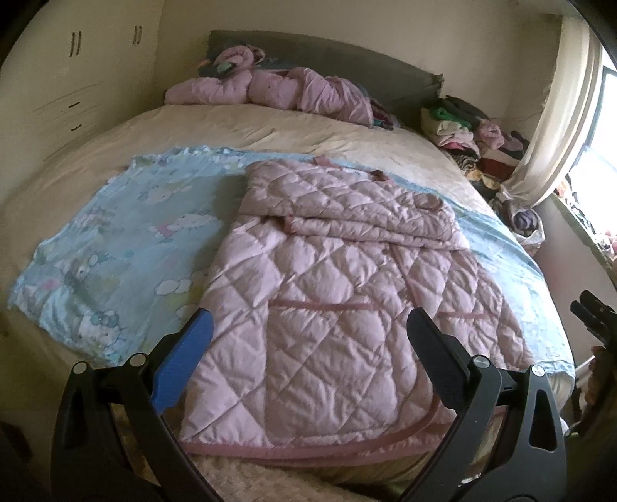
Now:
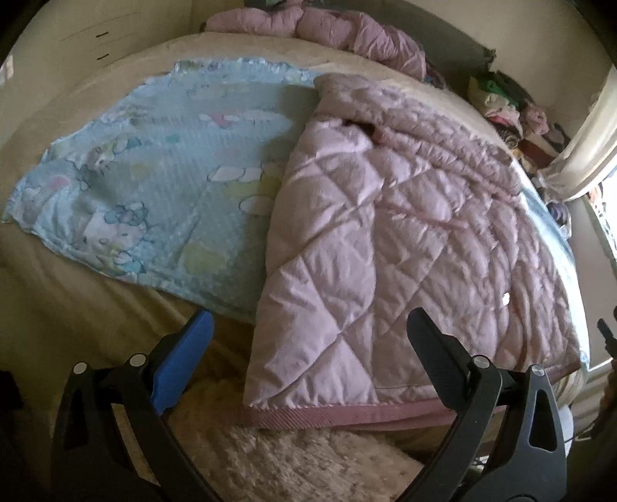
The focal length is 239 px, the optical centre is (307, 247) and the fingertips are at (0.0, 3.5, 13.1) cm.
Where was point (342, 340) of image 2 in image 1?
[240, 404]
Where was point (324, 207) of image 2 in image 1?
[225, 315]
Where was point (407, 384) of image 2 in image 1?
[295, 434]
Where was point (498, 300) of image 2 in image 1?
[400, 360]
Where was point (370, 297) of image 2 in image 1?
[260, 375]
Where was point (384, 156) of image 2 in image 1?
[289, 250]
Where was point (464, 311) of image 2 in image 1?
[349, 379]
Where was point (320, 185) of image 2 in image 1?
[225, 295]
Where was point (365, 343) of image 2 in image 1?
[257, 406]
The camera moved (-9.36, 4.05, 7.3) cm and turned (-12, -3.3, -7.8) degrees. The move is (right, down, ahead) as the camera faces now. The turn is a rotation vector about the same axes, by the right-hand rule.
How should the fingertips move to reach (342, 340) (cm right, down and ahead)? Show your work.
In image 1: (240, 404)
Lens distortion: too large to triangulate
Depth ≈ 14.2 cm
Right of the camera ≈ 2.2 cm
Down from the camera ≈ 5.9 cm
Offset = (right, down, depth) - fingertips = (2.2, 5.9, 14.2) - (0.0, 3.5, 13.1) = (2.2, 2.4, 1.1) cm
Between the fingers? no
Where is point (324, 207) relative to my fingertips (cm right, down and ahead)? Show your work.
In image 1: (225, 315)
Lens distortion: too large to triangulate
Depth ≈ 19.0 cm
Right of the camera = (x - centre x) · depth / focal length = (324 - 307) · 19.0 / 239 = 1.4 cm
Down from the camera = (y - centre y) · depth / focal length = (207 - 247) · 19.0 / 239 = -3.2 cm
Offset = (right, down, depth) - fingertips = (1.4, -3.2, 19.0) - (0.0, 3.5, 13.1) = (1.4, -6.7, 5.9) cm
Between the fingers? no
